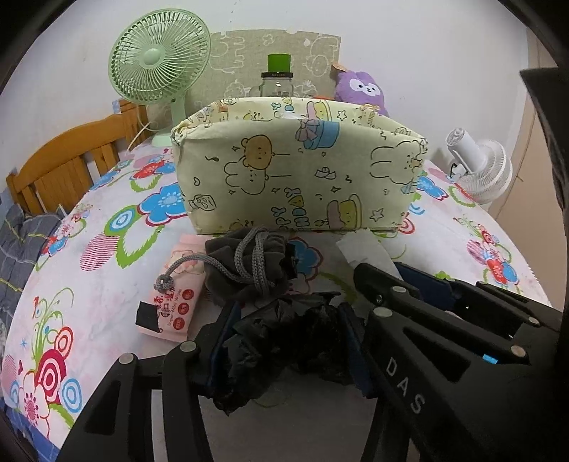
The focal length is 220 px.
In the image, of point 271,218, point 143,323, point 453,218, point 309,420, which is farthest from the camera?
point 453,218

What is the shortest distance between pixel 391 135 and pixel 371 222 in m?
0.080

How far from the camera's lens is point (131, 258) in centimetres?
16.5

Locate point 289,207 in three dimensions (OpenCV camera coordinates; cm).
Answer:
(0.2, -3.1, 16.7)

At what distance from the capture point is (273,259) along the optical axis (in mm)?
127

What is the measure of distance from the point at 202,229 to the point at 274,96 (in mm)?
387

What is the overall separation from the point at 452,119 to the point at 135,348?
3.415 ft

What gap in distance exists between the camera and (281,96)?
40.0 centimetres

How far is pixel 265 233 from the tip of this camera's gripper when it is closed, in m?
0.048

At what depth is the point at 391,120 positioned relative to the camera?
0.176 meters

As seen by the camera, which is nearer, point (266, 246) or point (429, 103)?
point (266, 246)

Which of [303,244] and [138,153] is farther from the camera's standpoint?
[138,153]

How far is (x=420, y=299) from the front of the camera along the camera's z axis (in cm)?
8.7

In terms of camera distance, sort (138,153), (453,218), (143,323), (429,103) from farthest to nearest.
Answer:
(429,103) → (138,153) → (453,218) → (143,323)

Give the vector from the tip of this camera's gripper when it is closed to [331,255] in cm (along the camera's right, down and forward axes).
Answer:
(3.6, -2.9, 4.4)

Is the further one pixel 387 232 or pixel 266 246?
pixel 387 232

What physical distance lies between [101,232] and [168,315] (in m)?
0.167

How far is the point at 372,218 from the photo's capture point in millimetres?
181

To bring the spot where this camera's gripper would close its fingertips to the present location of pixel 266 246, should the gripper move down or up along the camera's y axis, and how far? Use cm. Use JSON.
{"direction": "up", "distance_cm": 3.6}

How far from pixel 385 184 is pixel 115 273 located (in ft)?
0.799

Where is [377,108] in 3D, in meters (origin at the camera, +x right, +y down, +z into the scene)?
(0.228, -0.351, 0.433)

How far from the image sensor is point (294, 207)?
168mm

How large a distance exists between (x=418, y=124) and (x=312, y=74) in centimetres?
41.6

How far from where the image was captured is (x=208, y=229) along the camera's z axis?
0.181 m

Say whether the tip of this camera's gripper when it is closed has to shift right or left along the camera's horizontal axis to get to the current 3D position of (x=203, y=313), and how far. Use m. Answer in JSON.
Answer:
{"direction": "left", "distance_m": 0.055}

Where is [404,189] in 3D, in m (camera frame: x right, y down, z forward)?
(0.100, -0.050, 0.161)

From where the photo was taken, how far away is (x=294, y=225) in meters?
0.183
